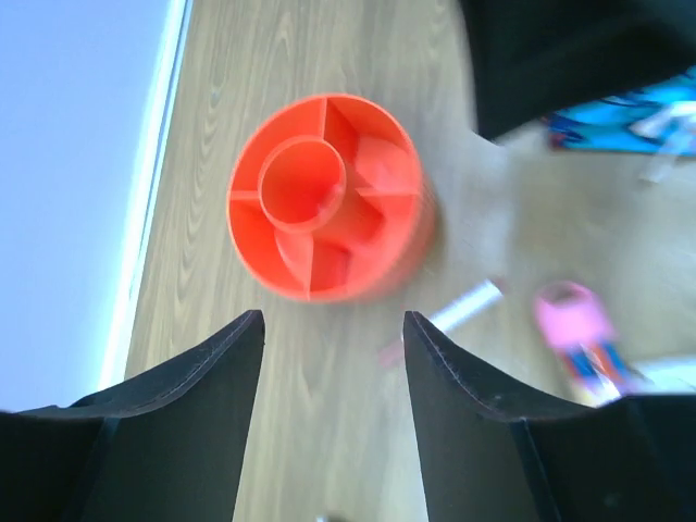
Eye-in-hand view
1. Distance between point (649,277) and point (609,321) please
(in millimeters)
41 mm
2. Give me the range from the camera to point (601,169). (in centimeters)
32.0 cm
